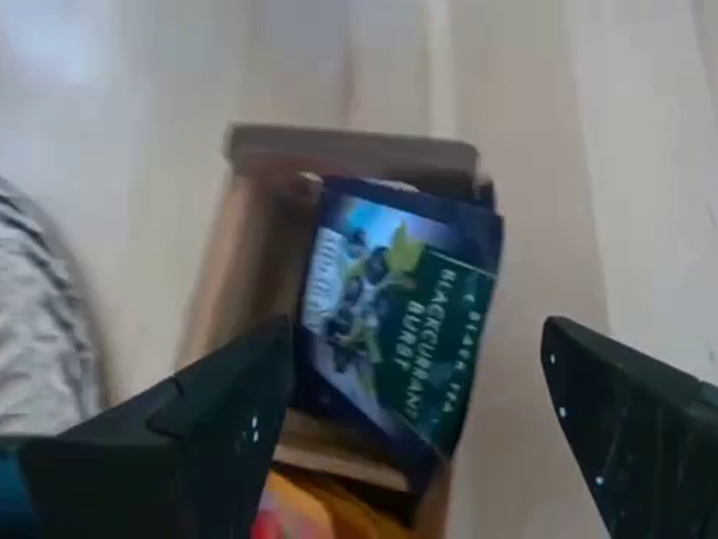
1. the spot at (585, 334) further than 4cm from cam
Yes
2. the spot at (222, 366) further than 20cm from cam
No
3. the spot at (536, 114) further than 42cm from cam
No
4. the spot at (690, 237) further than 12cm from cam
Yes
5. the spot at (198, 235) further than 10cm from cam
Yes
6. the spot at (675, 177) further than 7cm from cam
Yes
